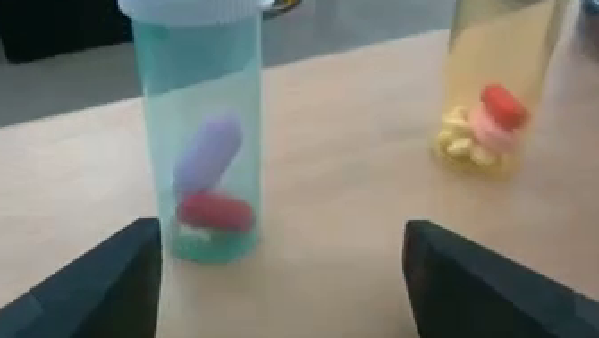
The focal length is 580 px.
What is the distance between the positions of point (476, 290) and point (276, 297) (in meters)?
0.04

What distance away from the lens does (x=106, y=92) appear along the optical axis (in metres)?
2.10

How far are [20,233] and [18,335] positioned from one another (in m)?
0.07

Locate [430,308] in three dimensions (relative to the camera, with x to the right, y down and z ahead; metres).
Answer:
(0.021, 0.023, 0.098)

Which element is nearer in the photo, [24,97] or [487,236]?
[487,236]

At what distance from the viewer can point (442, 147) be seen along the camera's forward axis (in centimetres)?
14.8

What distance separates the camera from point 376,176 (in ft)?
0.46

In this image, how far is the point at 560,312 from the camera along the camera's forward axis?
0.242 feet

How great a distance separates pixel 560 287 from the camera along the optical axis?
0.08m

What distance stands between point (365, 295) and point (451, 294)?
0.02 m

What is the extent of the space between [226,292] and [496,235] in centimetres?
5.7

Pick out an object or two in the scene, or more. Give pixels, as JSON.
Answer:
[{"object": "clear-bluish bottle", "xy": [197, 97]}]

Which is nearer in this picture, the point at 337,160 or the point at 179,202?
the point at 179,202

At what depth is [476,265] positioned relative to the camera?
8.8 cm

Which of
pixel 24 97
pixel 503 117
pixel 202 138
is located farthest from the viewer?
pixel 24 97

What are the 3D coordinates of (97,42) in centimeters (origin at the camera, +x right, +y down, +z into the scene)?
(-89.8, -56.3, 246.2)

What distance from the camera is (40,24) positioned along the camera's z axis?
2.29 metres

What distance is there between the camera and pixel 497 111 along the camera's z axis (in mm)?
142
